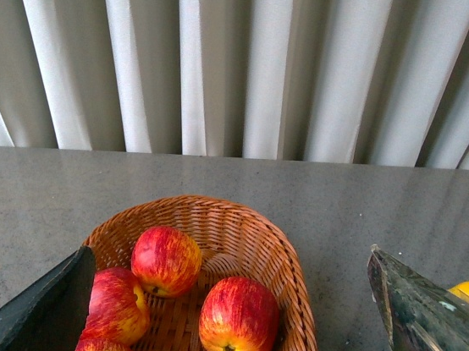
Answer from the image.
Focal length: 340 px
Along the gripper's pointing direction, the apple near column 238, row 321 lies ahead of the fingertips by 10.3 centimeters.
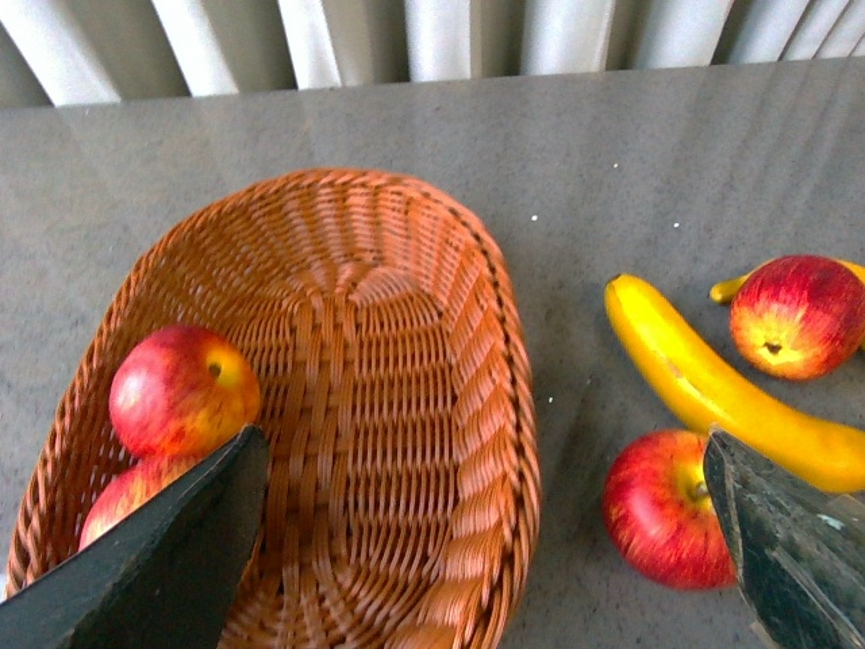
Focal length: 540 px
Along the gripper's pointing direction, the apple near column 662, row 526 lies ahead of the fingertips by 7.8 centimeters.
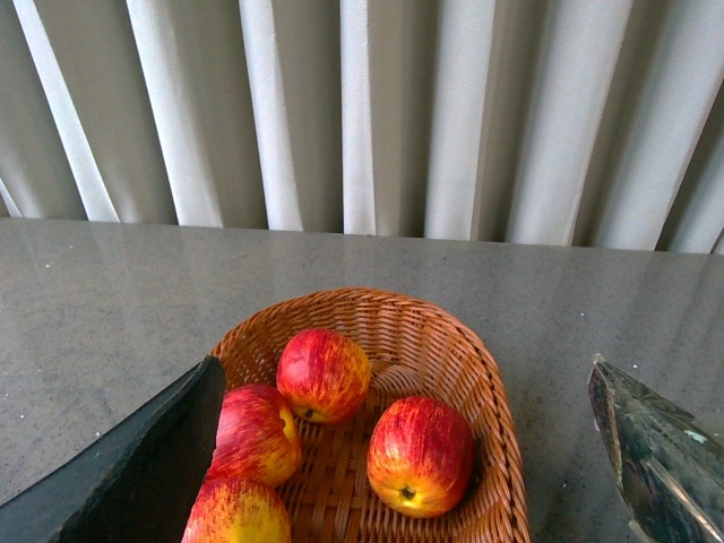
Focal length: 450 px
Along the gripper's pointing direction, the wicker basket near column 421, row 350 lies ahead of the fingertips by 25.2 centimeters.
